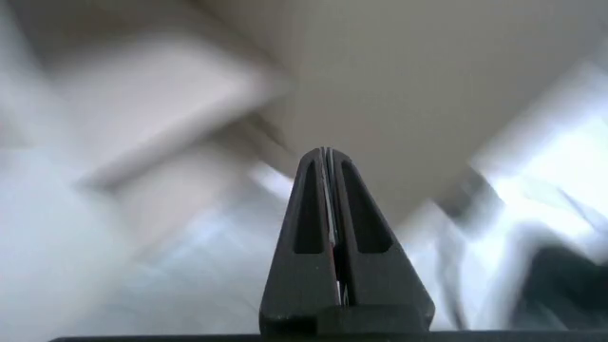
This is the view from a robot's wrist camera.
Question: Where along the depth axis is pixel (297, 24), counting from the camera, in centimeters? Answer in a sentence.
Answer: The camera sees pixel (297, 24) at a depth of 50.3 cm.

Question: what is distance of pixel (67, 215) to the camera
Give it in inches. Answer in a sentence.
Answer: The depth of pixel (67, 215) is 14.8 in.

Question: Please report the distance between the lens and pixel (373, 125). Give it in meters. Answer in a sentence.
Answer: From the lens, pixel (373, 125) is about 0.547 m away.

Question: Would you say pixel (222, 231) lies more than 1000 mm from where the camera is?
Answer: No

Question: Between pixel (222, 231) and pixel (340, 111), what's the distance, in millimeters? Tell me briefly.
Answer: Straight-line distance, pixel (222, 231) to pixel (340, 111): 430 mm.

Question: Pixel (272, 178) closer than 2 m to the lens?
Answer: Yes

